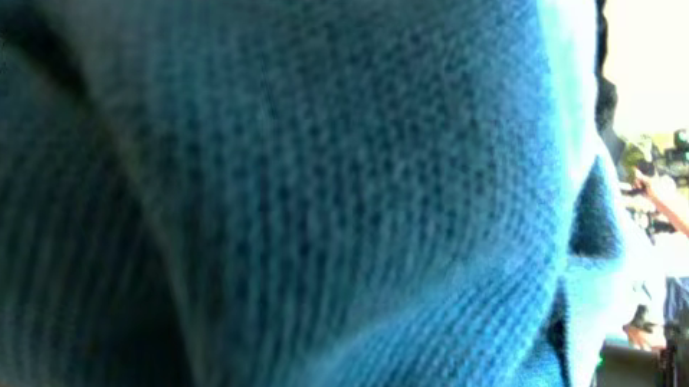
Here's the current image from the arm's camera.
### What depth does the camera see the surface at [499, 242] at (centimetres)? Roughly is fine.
Looks like 6 cm.

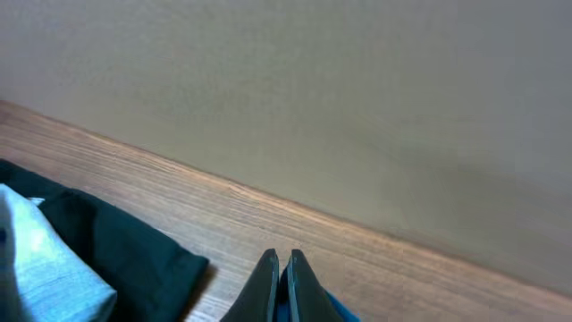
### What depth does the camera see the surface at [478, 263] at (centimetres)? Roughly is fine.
Looks like 25 cm.

